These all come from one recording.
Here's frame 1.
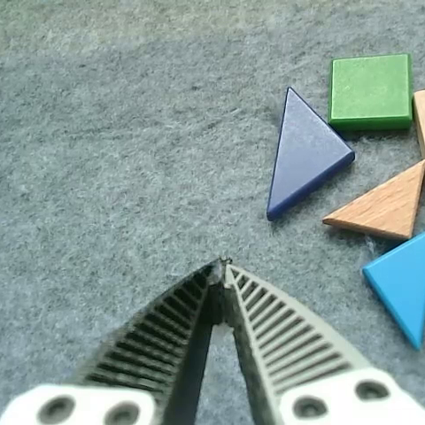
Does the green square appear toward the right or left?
right
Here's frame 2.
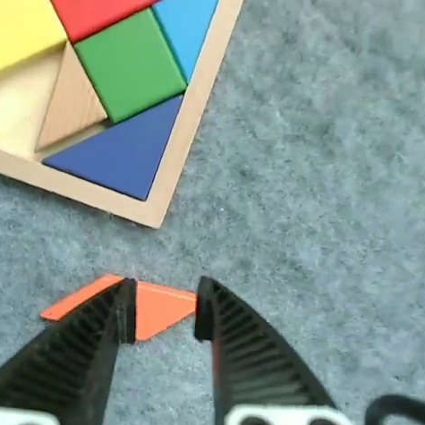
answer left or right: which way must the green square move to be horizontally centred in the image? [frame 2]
right
